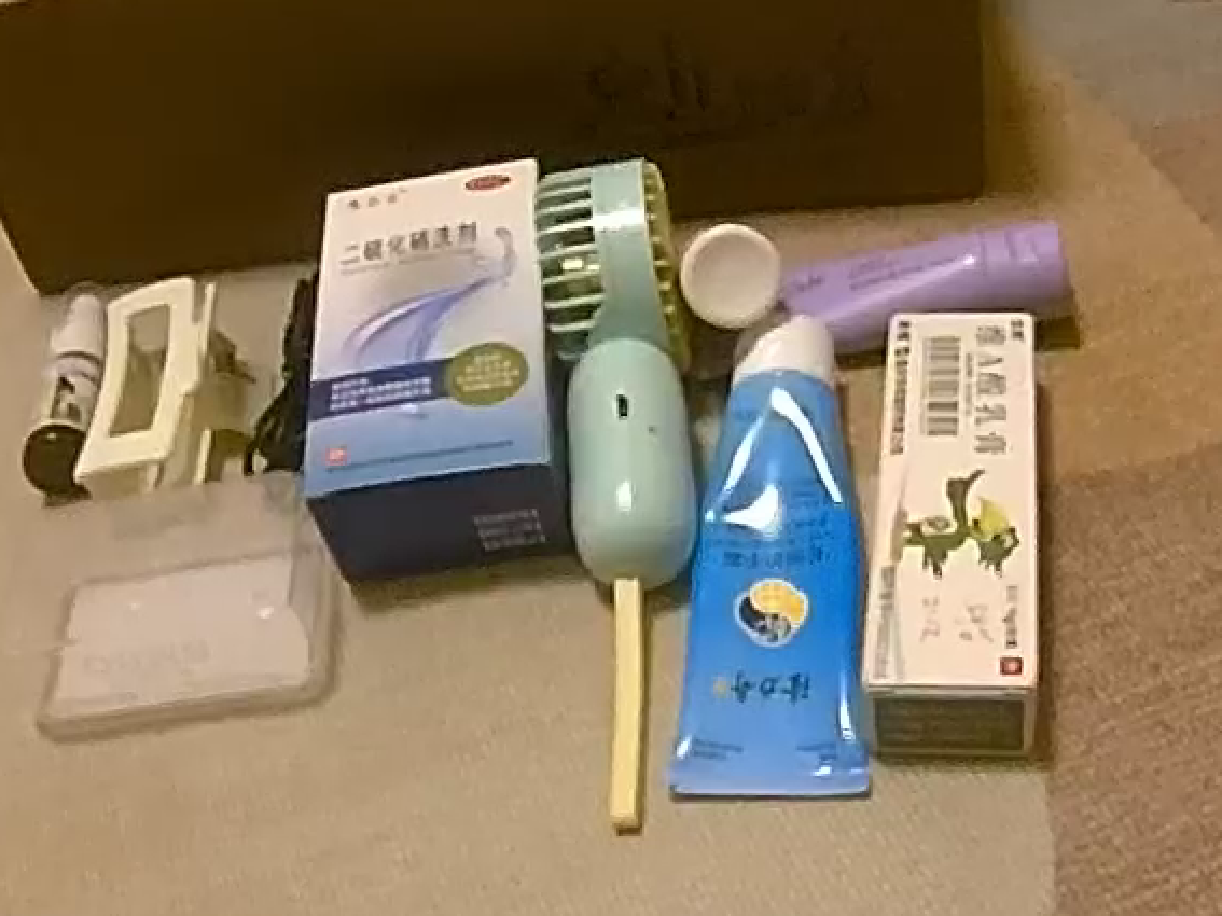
Along the viewing direction, how far away is the blue squeeze tube @ [776, 589]?
39.9 cm
For the blue squeeze tube @ [776, 589], is its width over 6 cm?
no
